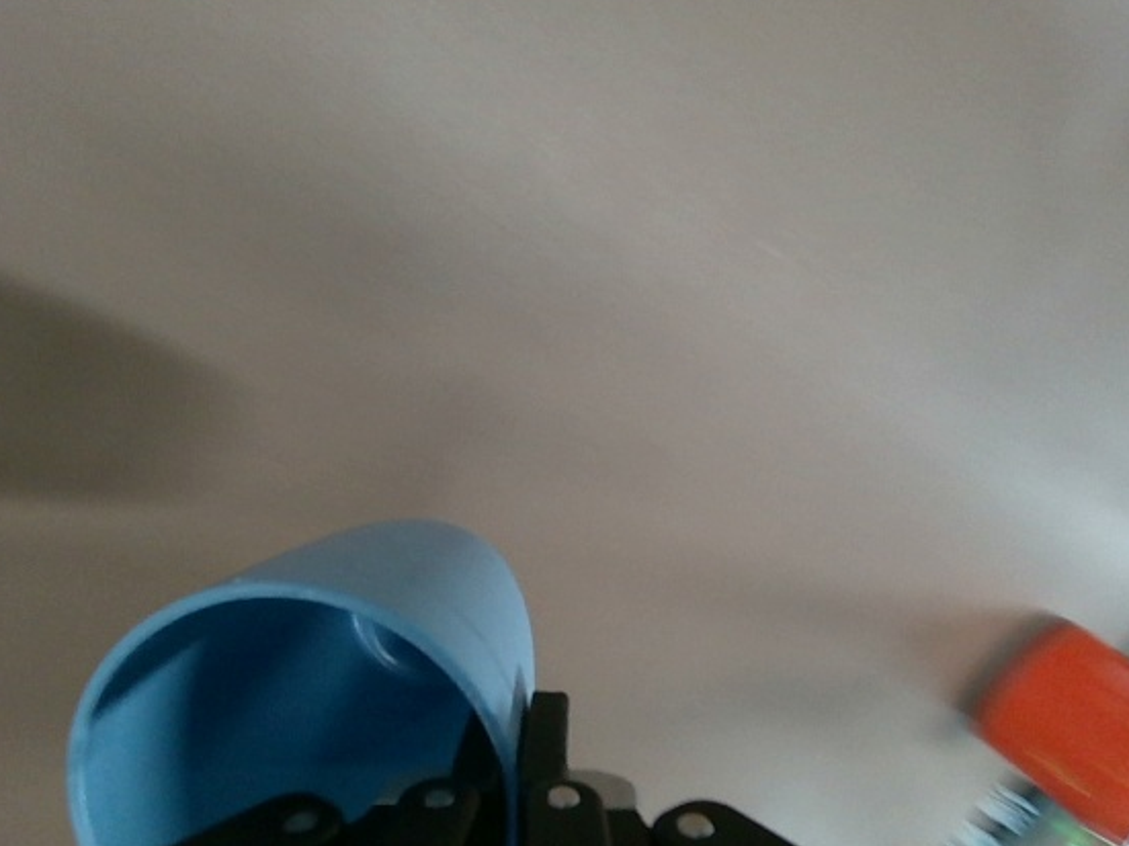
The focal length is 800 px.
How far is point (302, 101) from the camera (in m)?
0.24
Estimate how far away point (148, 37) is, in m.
0.21
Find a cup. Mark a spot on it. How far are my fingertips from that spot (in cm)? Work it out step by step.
Where the fingertips would meet: pixel (520, 769), depth ≈ 16.4 cm
Cup: pixel (300, 679), depth ≈ 20.1 cm
Ahead = object depth - fingertip depth = 20.1 - 16.4 = 3.7 cm
Right of the fingertips ≈ -5.8 cm
Down from the fingertips ≈ -0.9 cm
Straight-line distance = √(ahead² + right² + down²) = √(3.7² + (-5.8)² + (-0.9)²) = 6.9 cm
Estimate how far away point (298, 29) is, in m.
0.23
